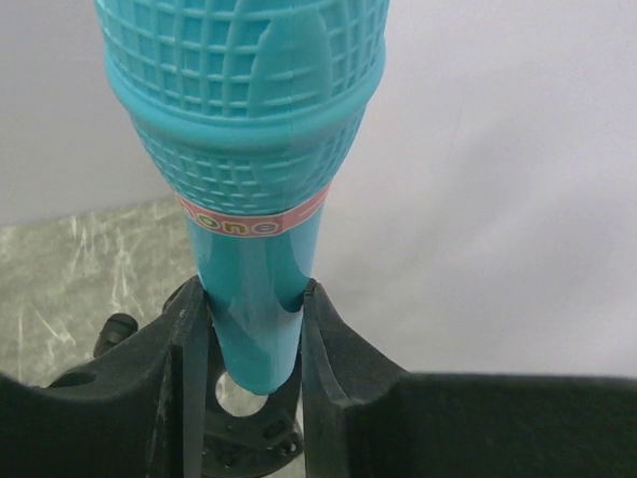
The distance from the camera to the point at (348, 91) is 7.3 cm.
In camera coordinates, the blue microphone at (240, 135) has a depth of 7.0 cm.
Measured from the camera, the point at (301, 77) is 6.6 cm away.
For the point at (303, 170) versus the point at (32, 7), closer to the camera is the point at (303, 170).
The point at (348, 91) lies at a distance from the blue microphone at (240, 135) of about 1.8 cm.
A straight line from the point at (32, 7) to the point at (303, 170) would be 33.0 cm long.
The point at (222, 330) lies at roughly 14.4 cm from the camera.
